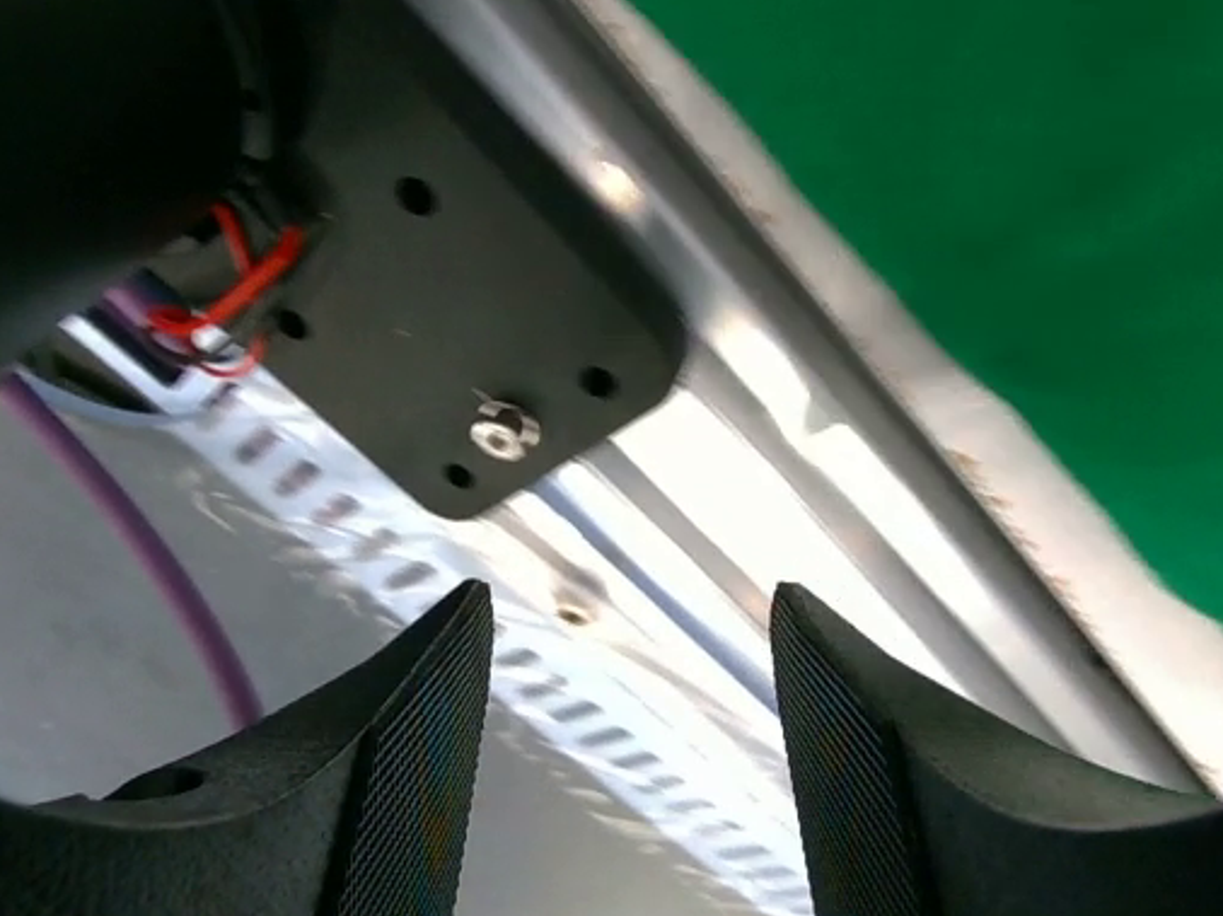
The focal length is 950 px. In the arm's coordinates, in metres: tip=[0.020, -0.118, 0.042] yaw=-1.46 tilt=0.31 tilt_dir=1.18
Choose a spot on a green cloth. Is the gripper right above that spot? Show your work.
Green cloth: at (1110, 131)
Where the gripper would land: (680, 460)
Offset right in the image ≈ 0.053 m
Offset up in the image ≈ 0.070 m
Image right, in the arm's axes = (cos(yaw), sin(yaw)) = (cos(-1.46), sin(-1.46)) = (0.111, -0.994)
Image up, in the arm's axes = (-sin(yaw), cos(yaw)) = (0.994, 0.111)
Move = offset right * image right + offset up * image up = 0.053 * (0.111, -0.994) + 0.070 * (0.994, 0.111) = (0.075, -0.045) m
Goal = tip + move = (0.020, -0.118) + (0.075, -0.045) = (0.095, -0.163) m
Length of the move = sqrt(0.075^2 + (-0.045)^2) = 0.087 m
Lined up (within 0.02 m)? 0.087 >= 0.02, so no
